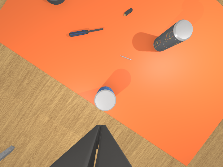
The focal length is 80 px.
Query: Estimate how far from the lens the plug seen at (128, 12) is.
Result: Approx. 36cm
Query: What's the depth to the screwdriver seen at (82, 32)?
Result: Approx. 35cm
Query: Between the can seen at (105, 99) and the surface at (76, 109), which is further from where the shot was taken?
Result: The surface at (76, 109)
